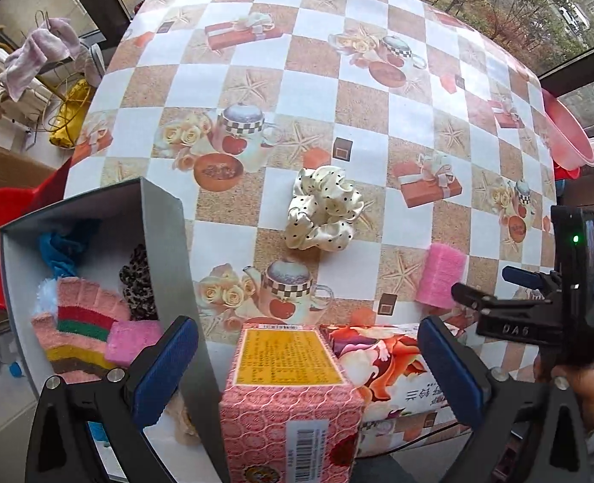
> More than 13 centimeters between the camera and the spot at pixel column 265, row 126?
Yes.
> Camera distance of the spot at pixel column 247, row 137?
25.8 centimeters.
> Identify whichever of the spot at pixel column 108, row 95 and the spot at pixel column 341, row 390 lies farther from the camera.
The spot at pixel column 108, row 95.
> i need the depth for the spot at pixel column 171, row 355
8.6 centimeters.
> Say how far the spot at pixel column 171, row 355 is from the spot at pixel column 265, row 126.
24.2 centimeters.
